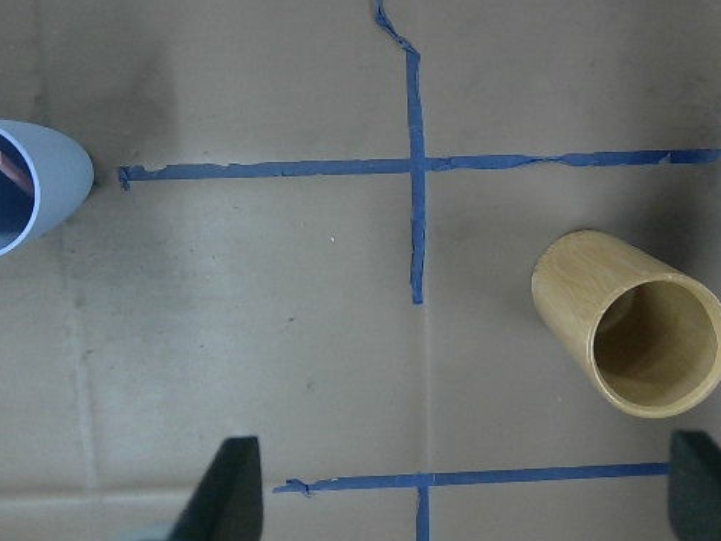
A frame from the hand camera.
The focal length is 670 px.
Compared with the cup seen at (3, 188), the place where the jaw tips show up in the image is lower.
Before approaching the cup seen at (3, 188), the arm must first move 28.3 cm to the left and 4.4 cm up.
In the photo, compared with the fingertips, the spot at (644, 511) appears lower.
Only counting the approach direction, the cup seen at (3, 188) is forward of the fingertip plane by 28.6 cm.
